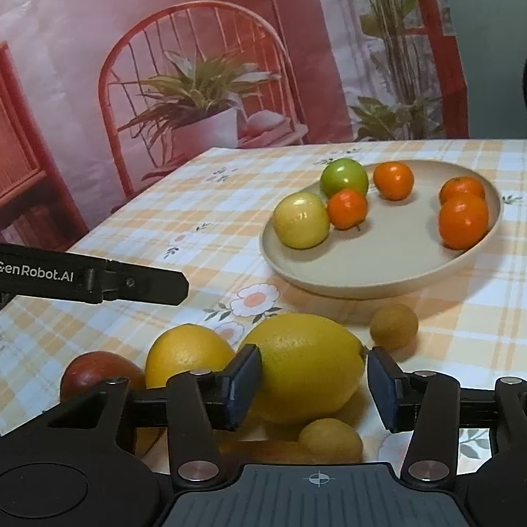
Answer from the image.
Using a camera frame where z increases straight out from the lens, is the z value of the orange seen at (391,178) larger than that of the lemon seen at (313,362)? Yes.
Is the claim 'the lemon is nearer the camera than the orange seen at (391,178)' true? Yes.
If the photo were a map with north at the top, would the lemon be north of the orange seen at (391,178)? No.
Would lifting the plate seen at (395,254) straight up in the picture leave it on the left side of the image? No.
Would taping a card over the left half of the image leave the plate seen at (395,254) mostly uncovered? Yes.
